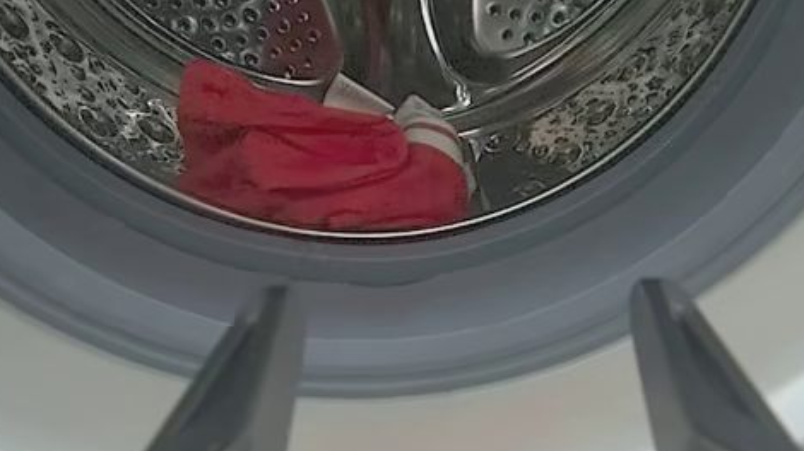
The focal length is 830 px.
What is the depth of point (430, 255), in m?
0.32
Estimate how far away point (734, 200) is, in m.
0.26
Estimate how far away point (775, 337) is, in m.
0.30
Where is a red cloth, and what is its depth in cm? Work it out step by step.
Location: (305, 164)
Edge pixels: (178, 122), (466, 214)
Size in pixels = √((466 − 178)² + (214 − 122)²) = 302 px
Physical size ≈ 12.3 cm
Distance = focal length × physical size ÷ size in pixels = 830 × 12.3 ÷ 302 = 33.8 cm
